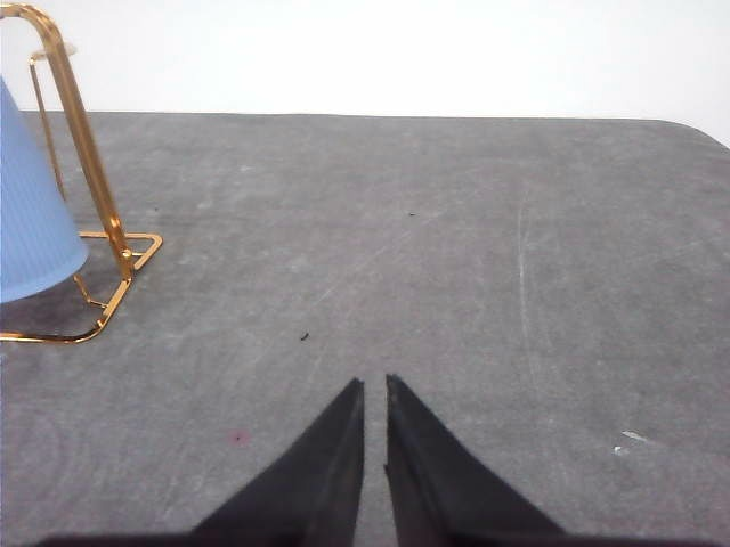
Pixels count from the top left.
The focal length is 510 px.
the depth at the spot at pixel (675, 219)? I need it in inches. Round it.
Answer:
I'd say 18 inches.
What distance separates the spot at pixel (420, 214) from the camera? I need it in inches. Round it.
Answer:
18 inches or so.
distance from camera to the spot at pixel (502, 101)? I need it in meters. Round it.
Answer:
Looks like 0.67 meters.
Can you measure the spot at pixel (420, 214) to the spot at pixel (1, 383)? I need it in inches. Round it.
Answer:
I get 12 inches.
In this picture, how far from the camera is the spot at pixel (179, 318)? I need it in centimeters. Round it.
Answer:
It's 33 centimeters away.
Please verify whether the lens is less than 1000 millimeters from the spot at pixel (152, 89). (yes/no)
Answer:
yes
